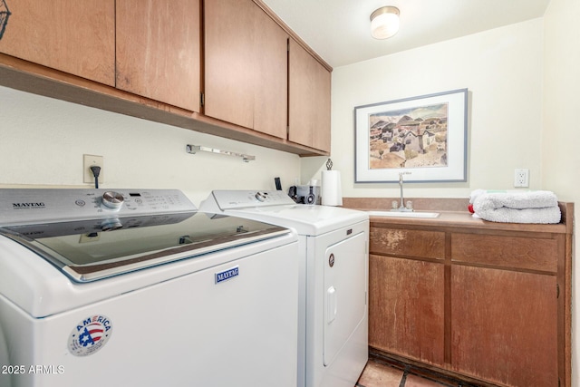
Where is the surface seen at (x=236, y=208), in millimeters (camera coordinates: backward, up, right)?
(-1543, -89, -312)

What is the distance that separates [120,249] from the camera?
0.62 meters

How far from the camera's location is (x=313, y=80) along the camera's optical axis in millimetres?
2227

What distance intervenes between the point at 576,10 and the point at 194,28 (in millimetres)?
1815

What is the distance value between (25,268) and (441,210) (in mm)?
2333

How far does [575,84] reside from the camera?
129 cm

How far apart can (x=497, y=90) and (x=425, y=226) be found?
1.19m

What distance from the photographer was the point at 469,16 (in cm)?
178

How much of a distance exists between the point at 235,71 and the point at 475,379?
7.27 ft

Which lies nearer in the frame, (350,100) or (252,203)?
(252,203)

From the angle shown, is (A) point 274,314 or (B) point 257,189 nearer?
(A) point 274,314

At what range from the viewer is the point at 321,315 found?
1.16 m

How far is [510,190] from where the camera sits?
6.21 ft

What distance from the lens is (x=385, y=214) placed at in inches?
77.3

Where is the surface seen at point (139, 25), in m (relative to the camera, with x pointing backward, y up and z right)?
(-1.02, 0.64, -0.58)

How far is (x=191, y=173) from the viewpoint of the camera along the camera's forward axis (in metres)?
1.59

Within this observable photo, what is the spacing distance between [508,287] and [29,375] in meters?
1.92

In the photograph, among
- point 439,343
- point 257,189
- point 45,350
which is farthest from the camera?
point 257,189

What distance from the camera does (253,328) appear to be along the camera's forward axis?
80 centimetres

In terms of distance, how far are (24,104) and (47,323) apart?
0.99 meters

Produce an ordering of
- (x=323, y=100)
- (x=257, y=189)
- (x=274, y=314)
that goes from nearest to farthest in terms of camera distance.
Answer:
(x=274, y=314) < (x=257, y=189) < (x=323, y=100)

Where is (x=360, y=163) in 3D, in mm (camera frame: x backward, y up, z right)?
(-2418, 271, 637)
